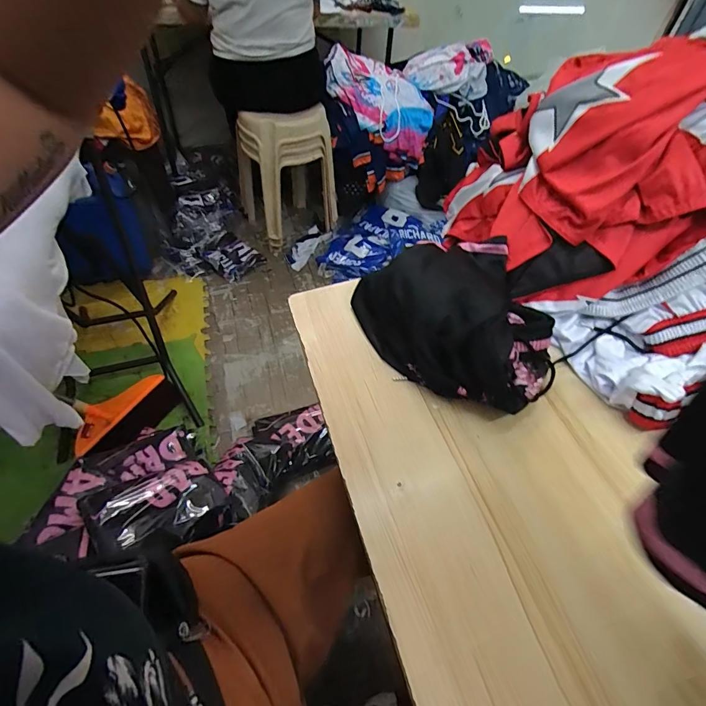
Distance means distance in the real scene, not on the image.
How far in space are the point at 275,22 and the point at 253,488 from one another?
4.620 ft

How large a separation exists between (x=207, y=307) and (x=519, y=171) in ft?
4.025

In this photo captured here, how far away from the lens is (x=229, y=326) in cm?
146.5

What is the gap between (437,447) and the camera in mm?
481

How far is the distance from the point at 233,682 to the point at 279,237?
1.526 metres

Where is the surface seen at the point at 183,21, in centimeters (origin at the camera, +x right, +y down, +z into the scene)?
(-56.8, -110.8, 132.3)

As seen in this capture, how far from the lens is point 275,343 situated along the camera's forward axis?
141.6cm

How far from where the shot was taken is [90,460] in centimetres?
97.7

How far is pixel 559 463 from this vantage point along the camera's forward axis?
0.467 metres

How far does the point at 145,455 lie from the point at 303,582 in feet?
2.206

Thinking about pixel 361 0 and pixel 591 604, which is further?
pixel 361 0

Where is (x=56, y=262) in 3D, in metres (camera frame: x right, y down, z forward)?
(-0.507, -0.155, 0.678)

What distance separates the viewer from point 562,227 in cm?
52.6

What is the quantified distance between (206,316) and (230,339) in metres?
0.146

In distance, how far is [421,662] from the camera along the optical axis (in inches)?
13.86

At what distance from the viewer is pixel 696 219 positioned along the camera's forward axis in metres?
0.495

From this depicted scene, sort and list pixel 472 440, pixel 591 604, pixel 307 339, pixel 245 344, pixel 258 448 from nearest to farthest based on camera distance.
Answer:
1. pixel 591 604
2. pixel 472 440
3. pixel 307 339
4. pixel 258 448
5. pixel 245 344

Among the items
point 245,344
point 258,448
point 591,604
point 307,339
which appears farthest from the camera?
point 245,344

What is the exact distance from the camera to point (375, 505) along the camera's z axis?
0.439m

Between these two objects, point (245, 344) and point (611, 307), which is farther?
point (245, 344)

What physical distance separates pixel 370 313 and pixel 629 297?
35.0cm

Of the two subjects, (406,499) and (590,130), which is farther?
(590,130)

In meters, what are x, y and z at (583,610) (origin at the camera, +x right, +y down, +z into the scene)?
(0.224, 0.250, 0.385)
